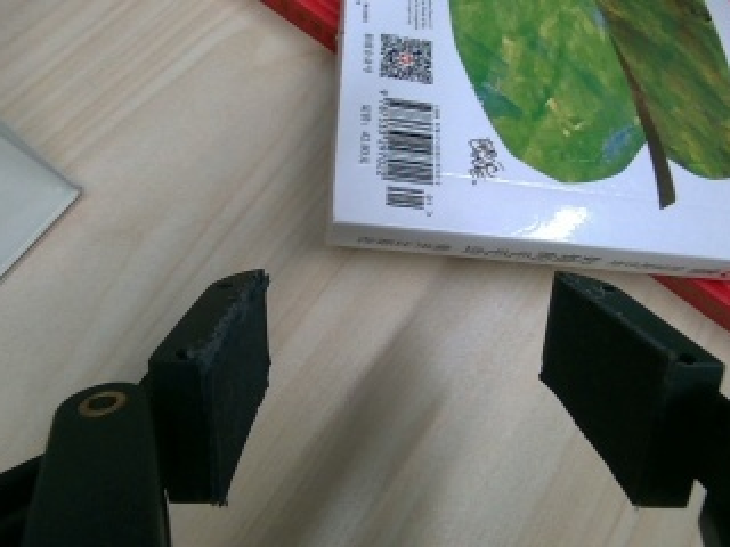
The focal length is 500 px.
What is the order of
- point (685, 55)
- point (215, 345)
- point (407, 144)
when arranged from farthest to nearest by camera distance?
1. point (685, 55)
2. point (407, 144)
3. point (215, 345)

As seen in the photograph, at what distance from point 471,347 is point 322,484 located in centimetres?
5.5

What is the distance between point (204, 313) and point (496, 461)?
0.096 meters

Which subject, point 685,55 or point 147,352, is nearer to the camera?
point 147,352

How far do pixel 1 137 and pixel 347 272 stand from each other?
10.1cm

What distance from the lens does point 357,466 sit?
13.0cm

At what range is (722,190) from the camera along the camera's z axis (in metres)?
0.139

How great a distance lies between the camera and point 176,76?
14.9cm

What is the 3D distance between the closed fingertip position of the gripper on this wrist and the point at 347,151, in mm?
41

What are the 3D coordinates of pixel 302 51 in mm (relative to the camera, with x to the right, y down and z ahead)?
(-20, -71, 158)

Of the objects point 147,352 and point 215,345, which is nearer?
point 215,345

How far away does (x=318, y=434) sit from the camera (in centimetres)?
13.1

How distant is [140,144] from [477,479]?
134 mm

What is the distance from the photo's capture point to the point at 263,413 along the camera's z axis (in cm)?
13.0

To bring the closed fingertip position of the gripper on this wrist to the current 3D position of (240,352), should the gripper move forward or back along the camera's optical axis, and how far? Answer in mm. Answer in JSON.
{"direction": "back", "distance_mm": 33}

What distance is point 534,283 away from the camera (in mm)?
152

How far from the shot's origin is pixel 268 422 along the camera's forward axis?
12.9 cm

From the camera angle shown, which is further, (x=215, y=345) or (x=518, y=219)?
(x=518, y=219)

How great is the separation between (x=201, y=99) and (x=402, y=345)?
9.4cm

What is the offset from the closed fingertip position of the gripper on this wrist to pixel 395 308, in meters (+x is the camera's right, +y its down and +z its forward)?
(-0.001, 0.003, 0.029)

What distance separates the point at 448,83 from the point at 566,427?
0.337ft

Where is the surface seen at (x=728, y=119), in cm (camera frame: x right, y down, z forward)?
(10.9, -4.6, 14.7)

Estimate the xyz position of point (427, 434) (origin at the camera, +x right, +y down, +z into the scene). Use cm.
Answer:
(1.7, 4.4, 13.6)

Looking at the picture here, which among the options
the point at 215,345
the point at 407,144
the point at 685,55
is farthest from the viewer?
the point at 685,55

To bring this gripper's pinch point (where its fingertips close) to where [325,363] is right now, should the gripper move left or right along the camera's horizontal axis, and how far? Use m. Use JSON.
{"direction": "left", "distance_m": 0.020}

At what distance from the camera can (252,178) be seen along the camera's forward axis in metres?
0.145

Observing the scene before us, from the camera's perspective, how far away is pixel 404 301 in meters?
0.143
